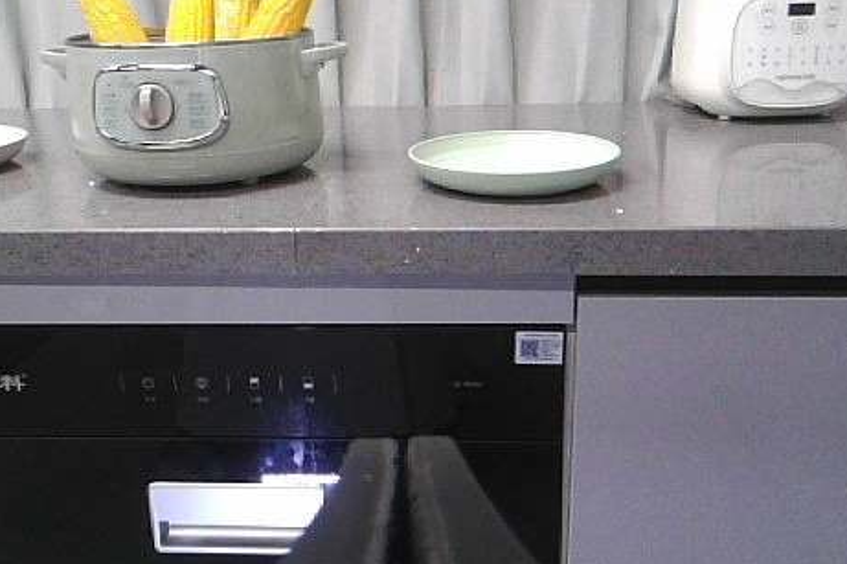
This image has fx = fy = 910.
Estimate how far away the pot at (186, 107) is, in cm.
84.1
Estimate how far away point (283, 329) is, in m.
0.78
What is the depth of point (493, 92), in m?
1.30
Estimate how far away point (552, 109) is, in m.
1.26
